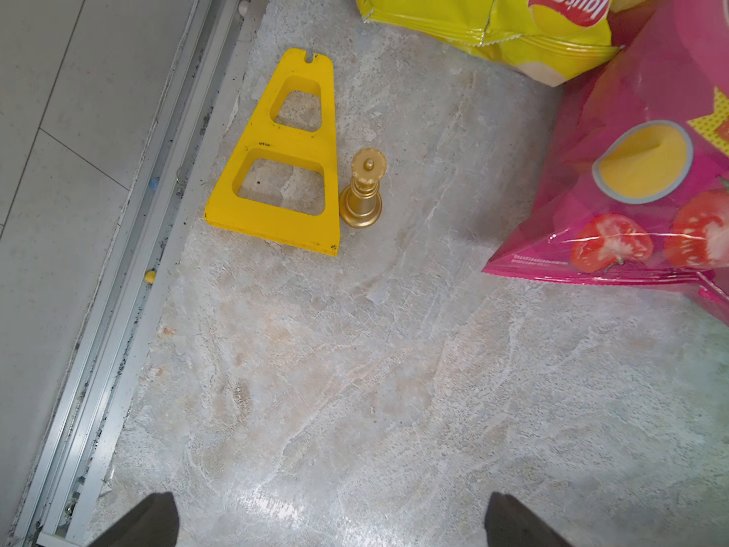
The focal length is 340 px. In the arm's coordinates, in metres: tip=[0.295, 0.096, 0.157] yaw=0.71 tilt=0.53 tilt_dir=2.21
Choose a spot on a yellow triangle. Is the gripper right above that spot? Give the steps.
Yellow triangle: at (286, 139)
Spot straight below the gripper: (325, 399)
Gap right in the picture ≈ -0.027 m
Gap up in the picture ≈ 0.172 m
Picture right, in the arm's axes = (cos(yaw), sin(yaw)) = (cos(0.71), sin(0.71)) = (0.758, 0.652)
Picture up, in the arm's axes = (-sin(yaw), cos(yaw)) = (-0.652, 0.758)
Move = gap right * picture right + gap up * picture up = -0.027 * (0.758, 0.652) + 0.172 * (-0.652, 0.758) = (-0.133, 0.113) m
New position = tip + move = (0.295, 0.096) + (-0.133, 0.113) = (0.162, 0.209) m
Length of the move = sqrt((-0.133)^2 + 0.113^2) = 0.175 m
Lined up (within 0.02 m)? 0.175 >= 0.02, so no
